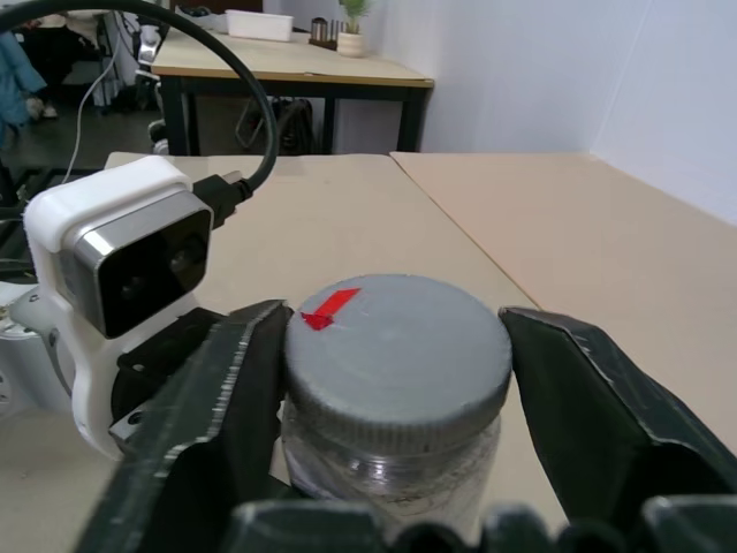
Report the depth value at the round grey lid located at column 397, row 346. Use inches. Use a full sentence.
From the viewpoint of this photo, the round grey lid located at column 397, row 346 is 3.6 inches away.

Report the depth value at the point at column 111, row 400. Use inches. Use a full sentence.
From the viewpoint of this photo, the point at column 111, row 400 is 6.1 inches away.

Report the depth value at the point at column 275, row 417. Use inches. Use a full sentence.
From the viewpoint of this photo, the point at column 275, row 417 is 3.4 inches away.

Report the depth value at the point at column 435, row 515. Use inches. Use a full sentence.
From the viewpoint of this photo, the point at column 435, row 515 is 3.6 inches away.

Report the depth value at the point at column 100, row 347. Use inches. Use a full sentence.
From the viewpoint of this photo, the point at column 100, row 347 is 5.8 inches away.

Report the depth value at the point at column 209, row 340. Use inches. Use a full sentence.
From the viewpoint of this photo, the point at column 209, row 340 is 3.0 inches away.

